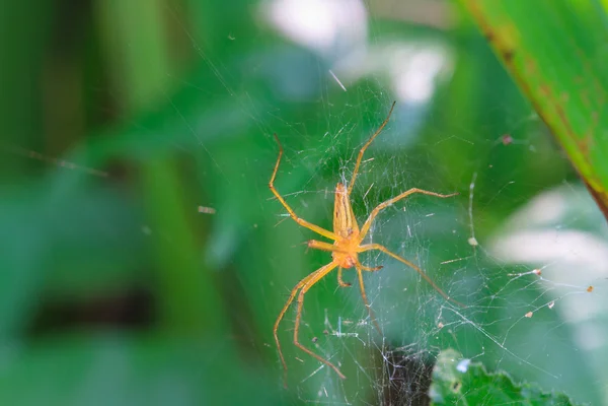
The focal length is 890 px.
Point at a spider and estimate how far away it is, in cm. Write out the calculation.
Position in the image: (342, 246)
Endpoints: (285, 382), (394, 102)
Size in pixels = sqrt((394 - 285)**2 + (382 - 102)**2) = 300 px
Real size ~ 3.9 cm
Depth = focal length * real size / size in pixels = 890 * 3.9 / 300 = 11.6 cm
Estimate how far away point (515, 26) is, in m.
0.076
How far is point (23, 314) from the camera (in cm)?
14.2
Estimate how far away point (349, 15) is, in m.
0.126
